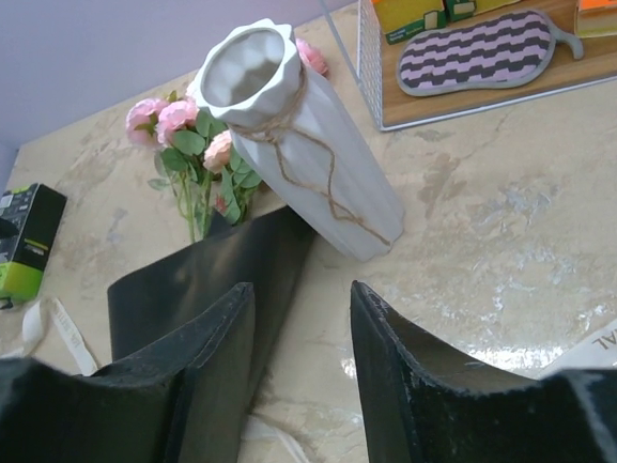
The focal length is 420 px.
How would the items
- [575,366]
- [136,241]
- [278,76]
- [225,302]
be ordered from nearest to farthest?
1. [225,302]
2. [278,76]
3. [575,366]
4. [136,241]

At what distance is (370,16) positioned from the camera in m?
0.487

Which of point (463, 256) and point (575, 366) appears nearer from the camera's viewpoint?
point (575, 366)

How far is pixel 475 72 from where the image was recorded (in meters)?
0.426

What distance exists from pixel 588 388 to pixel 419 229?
0.395 m

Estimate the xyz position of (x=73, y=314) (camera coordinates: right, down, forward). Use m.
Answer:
(-0.337, 0.119, 0.592)

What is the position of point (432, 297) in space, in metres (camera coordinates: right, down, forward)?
(0.113, 0.061, 0.385)

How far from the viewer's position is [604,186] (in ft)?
1.172

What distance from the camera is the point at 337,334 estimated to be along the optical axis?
41.0cm

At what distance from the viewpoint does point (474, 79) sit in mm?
425

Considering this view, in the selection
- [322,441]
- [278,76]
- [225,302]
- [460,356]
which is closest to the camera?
[460,356]

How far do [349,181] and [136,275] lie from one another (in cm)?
25.5

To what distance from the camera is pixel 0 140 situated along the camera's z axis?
0.860 meters

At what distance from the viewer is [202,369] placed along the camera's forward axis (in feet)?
0.242

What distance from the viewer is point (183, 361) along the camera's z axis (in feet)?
0.254

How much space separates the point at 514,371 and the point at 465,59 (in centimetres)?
30.7

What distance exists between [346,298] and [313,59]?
309mm

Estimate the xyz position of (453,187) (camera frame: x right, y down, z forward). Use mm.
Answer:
(144, -43, 418)

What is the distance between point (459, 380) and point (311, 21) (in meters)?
0.642

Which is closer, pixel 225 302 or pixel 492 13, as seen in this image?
pixel 225 302

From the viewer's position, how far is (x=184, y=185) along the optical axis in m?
0.565

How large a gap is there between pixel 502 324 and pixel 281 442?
227mm

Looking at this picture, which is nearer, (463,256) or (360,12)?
(463,256)
